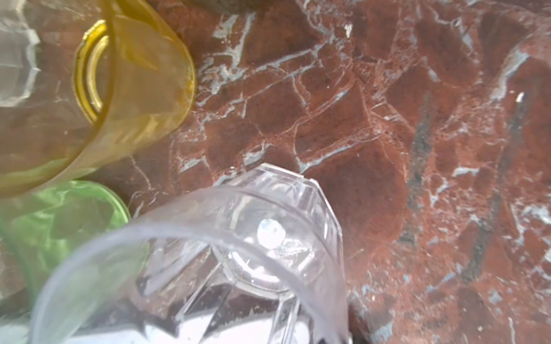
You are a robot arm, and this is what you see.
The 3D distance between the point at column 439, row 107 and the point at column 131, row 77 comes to 149mm.
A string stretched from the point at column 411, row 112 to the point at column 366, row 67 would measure 34mm.
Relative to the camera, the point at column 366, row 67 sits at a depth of 184mm.
